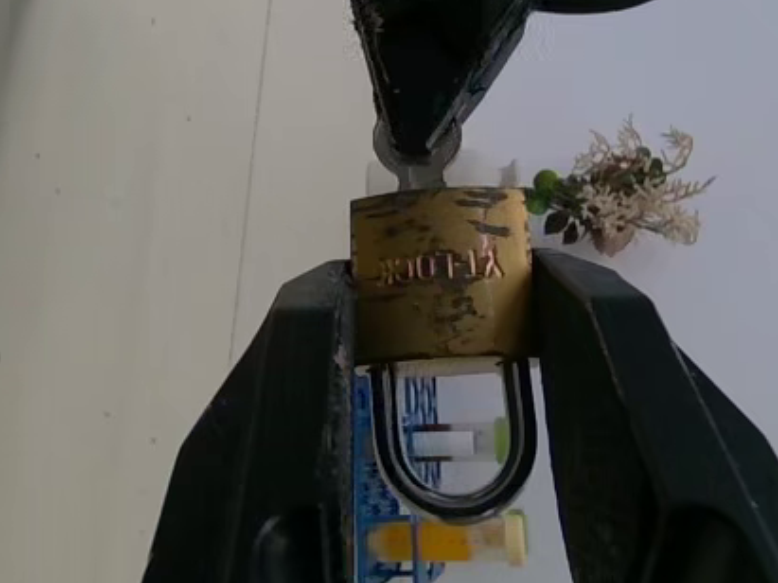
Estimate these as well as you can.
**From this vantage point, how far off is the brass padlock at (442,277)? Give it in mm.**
Roughly 96mm

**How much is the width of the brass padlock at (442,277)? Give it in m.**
Roughly 0.023m

